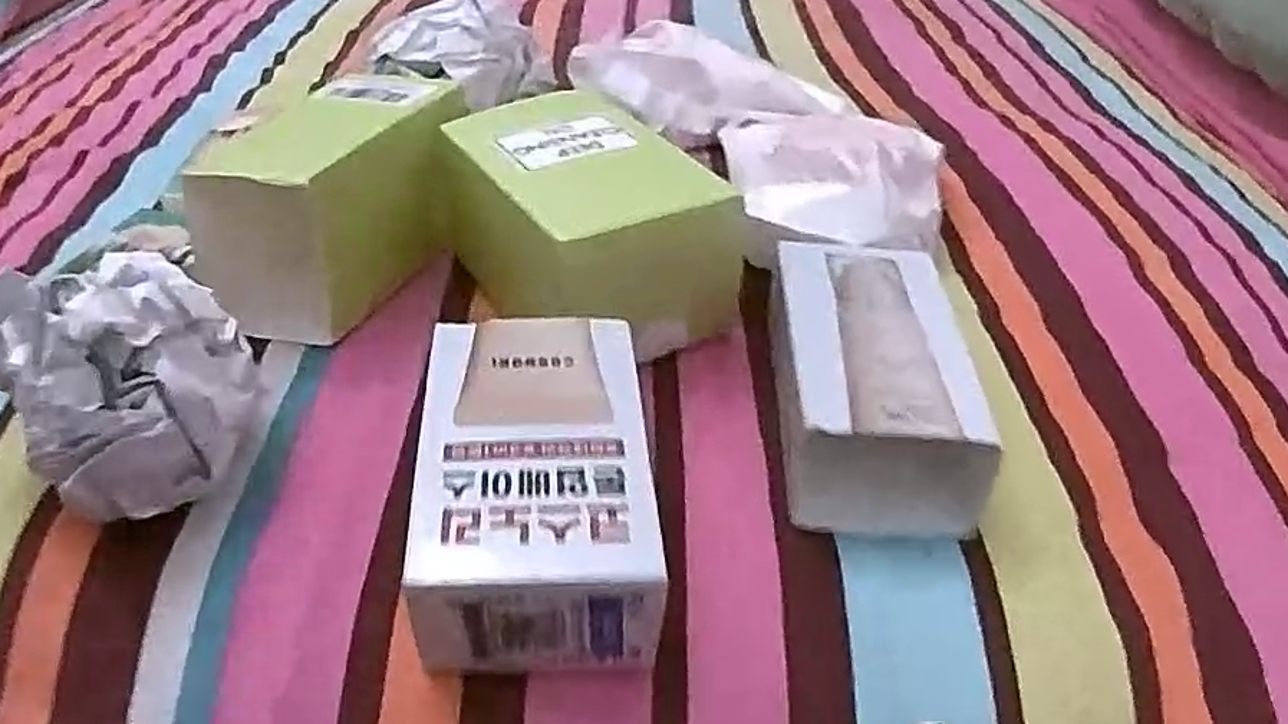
Check whether the white printed box at (x=534, y=493) measures more than 0.1 m from side to side.
=> No.
Check which of the paper ball at (x=115, y=381) and the green boxes at (x=592, y=221) is farther from the camera.
=> I think the green boxes.
need distance the paper ball at (x=115, y=381) to the green boxes at (x=592, y=221)
(Unit: metres)
=> It's about 0.120 m.
